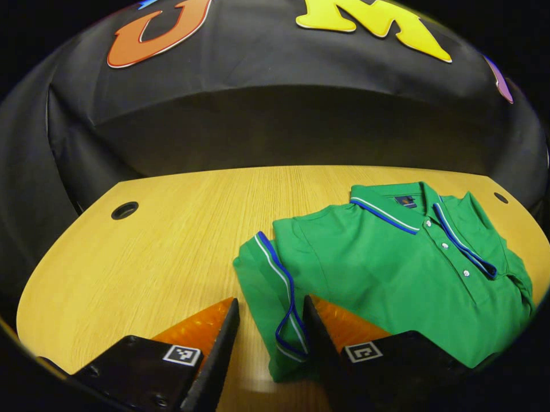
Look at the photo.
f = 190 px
Depth ordering question: the surface at x=126, y=267 in front of the surface at x=228, y=100 relative to the camera?
yes

From the camera's point of view, which is nearer: the light wooden table @ x=153, y=252 or the surface at x=318, y=319?
surface at x=318, y=319

For the log: distance between the light wooden table @ x=153, y=252 and the surface at x=323, y=166 (inches)? Number only.
12.3

How far into the scene is the surface at x=147, y=105, counting from the camera (inches)? Number only.
7.9

How much further from the camera does the surface at x=334, y=76 appear to be than the surface at x=270, y=295 (inches)? Number only.
1.9

Compute the depth of the surface at x=323, y=166 in camera coordinates. In inches, please. Number only.
12.5

Can you measure the surface at x=334, y=76 to the surface at x=270, y=295 (inches)? Number only.
12.3

